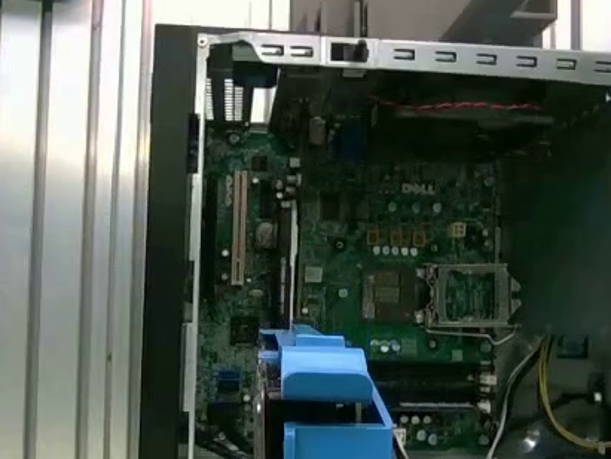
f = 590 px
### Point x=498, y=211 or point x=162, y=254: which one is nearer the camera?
Point x=162, y=254 is closer.

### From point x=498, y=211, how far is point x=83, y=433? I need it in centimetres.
They're about 37 centimeters apart.

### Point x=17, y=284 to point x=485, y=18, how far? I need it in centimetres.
Straight line: 40 centimeters.

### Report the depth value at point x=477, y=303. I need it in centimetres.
Somewhere near 47 centimeters.

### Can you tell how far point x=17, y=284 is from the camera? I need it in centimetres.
It's 45 centimeters away.

